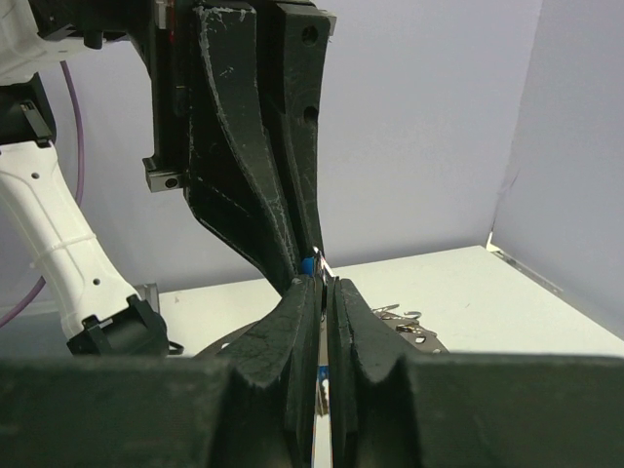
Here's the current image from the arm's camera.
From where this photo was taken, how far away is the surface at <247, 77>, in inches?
6.6 in.

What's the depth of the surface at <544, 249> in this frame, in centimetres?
Its depth is about 86.2 cm.

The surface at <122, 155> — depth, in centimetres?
About 64.5 cm from the camera.

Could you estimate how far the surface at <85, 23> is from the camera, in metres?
Approximately 0.248 m.

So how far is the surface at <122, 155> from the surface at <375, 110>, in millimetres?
Somewhere around 426 mm.

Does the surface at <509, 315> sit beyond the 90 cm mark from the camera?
No

